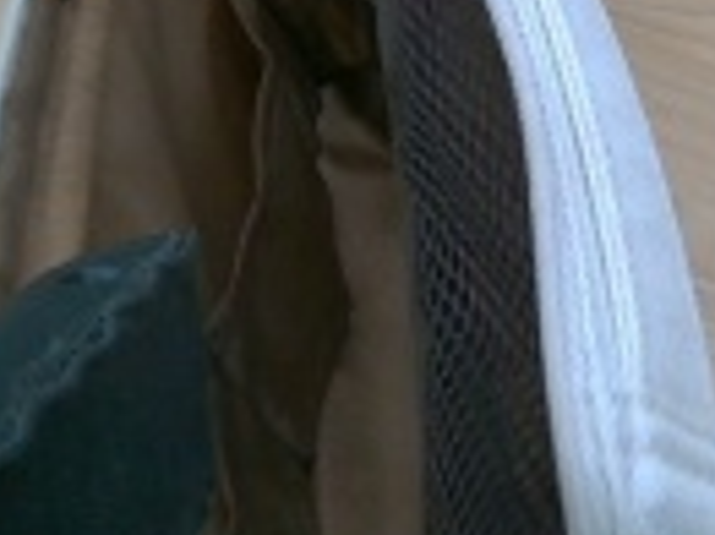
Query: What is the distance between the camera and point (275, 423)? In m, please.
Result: 0.233
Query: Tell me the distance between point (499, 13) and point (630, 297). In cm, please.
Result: 4.6
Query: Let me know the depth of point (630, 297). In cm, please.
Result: 13.5
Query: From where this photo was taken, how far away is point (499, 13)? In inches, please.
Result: 6.2
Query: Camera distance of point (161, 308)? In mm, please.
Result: 91
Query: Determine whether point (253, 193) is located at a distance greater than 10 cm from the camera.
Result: Yes.
